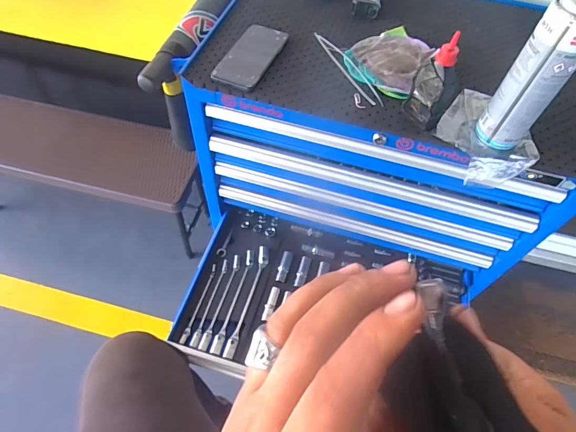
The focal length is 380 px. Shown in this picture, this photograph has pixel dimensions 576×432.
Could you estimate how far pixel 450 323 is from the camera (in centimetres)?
16.8

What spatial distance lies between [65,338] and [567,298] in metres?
1.86

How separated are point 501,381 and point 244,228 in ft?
2.61

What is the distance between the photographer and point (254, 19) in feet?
2.33

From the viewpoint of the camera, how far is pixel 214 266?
0.87 meters

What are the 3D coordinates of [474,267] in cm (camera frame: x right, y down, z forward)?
(41.4, 11.4, 84.8)

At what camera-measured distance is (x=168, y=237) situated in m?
1.55

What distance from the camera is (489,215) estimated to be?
27.46 inches

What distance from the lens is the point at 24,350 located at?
4.470ft

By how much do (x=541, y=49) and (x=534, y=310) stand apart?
121.5 centimetres

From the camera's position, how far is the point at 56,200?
1538mm

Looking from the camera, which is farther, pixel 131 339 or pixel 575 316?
pixel 575 316

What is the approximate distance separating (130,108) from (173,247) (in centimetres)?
75.0

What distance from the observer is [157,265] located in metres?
1.55

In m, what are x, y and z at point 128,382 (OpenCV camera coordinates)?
(-0.239, 0.249, 0.571)

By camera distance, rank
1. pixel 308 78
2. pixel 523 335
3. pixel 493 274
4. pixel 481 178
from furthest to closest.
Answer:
pixel 523 335 → pixel 493 274 → pixel 308 78 → pixel 481 178

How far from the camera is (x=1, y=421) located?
1.27 m

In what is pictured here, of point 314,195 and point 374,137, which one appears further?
point 314,195

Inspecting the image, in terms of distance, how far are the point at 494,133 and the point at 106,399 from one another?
0.67 m

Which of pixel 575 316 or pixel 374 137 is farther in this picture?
pixel 575 316

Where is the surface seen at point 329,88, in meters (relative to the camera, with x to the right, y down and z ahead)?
(0.068, -0.208, 0.622)

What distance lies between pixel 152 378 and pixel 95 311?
2.993ft

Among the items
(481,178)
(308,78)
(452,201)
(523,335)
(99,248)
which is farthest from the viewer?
(99,248)
